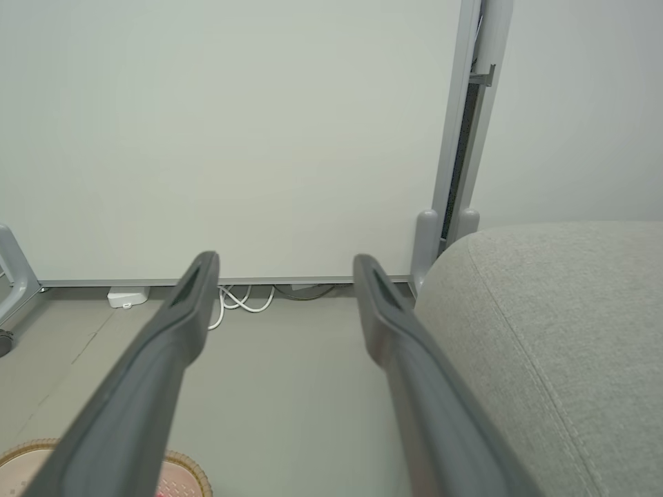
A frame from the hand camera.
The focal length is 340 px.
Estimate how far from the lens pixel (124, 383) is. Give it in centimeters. 5.9 cm.
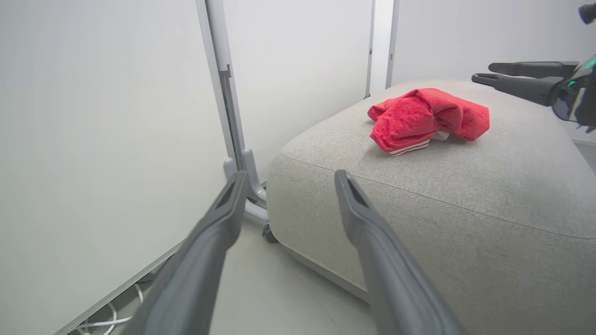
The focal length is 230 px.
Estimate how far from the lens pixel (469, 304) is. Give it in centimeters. 29.4 cm.
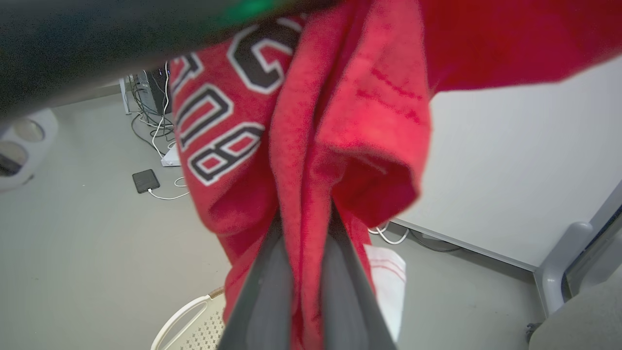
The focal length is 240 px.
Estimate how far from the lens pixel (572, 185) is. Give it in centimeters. 46.3 cm.
